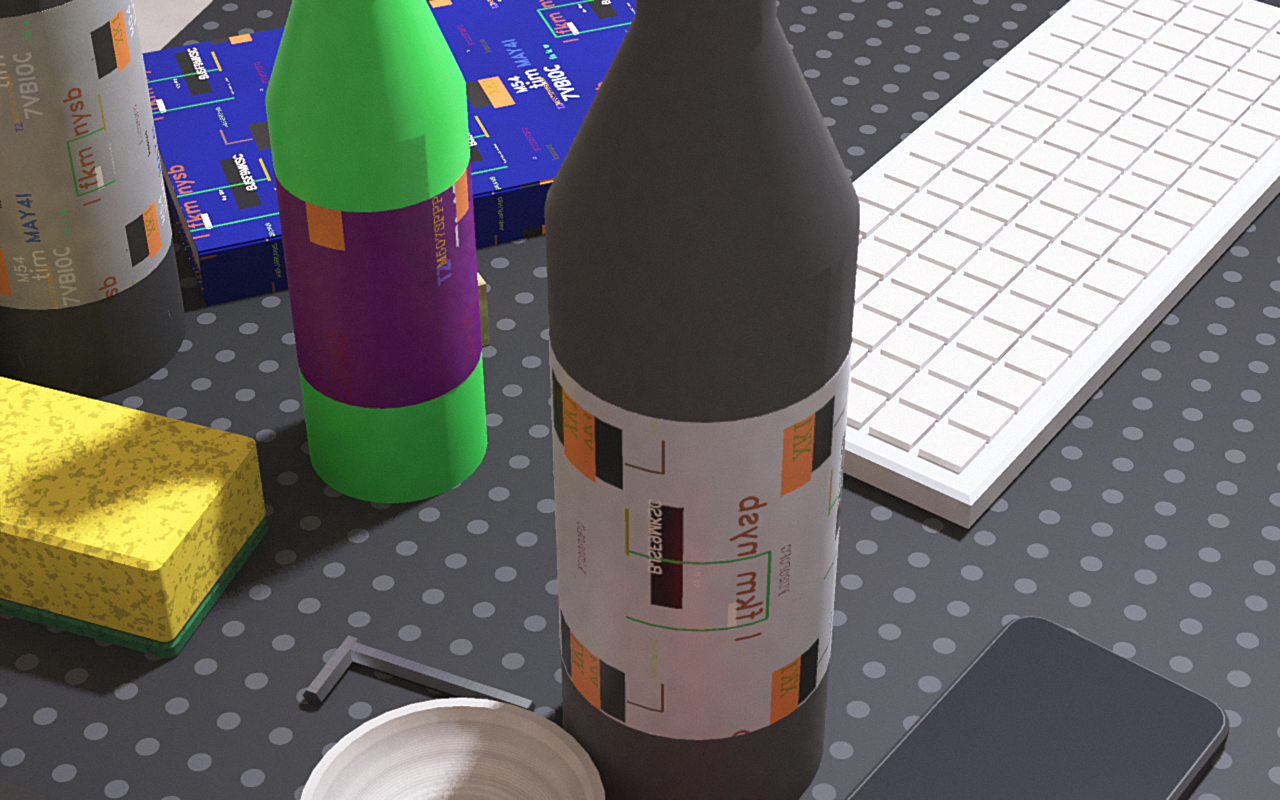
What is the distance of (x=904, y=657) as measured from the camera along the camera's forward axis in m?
0.68

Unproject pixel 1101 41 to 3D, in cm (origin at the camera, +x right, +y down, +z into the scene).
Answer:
(19.2, -14.9, 93.5)

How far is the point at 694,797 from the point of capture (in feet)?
2.02

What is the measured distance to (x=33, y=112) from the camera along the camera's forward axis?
0.71m

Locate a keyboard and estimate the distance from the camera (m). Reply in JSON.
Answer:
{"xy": [1050, 234], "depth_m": 0.825}

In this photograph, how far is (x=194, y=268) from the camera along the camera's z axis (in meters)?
0.84

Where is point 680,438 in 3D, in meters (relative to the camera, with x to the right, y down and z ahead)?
(0.010, 0.009, 0.535)

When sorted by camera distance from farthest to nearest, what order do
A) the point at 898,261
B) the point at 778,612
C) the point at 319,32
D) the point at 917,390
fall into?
1. the point at 898,261
2. the point at 917,390
3. the point at 319,32
4. the point at 778,612

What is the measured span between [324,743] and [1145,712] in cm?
23.9

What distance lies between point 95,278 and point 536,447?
6.23 inches

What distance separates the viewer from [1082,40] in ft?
3.07

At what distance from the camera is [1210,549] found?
0.72 metres

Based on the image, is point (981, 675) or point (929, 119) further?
point (929, 119)

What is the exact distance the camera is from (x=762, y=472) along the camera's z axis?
54.6cm

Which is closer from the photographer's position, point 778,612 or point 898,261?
point 778,612

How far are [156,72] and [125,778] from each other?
35.8 cm

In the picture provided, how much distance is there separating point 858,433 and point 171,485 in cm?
22.3

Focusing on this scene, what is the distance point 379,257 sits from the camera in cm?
67.5
